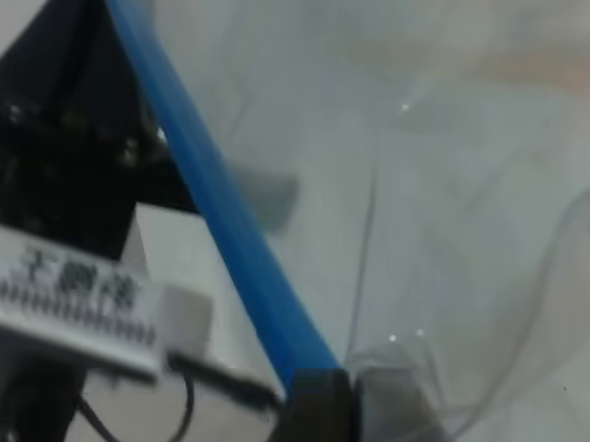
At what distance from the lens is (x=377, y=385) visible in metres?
0.11

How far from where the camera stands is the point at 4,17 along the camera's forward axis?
2.751 ft

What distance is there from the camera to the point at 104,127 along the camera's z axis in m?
0.34

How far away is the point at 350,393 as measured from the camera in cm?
10.9

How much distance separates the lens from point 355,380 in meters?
0.11

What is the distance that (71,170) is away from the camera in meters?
0.34

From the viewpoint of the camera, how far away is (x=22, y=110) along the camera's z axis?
0.33m

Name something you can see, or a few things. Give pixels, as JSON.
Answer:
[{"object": "strip", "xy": [204, 176]}]
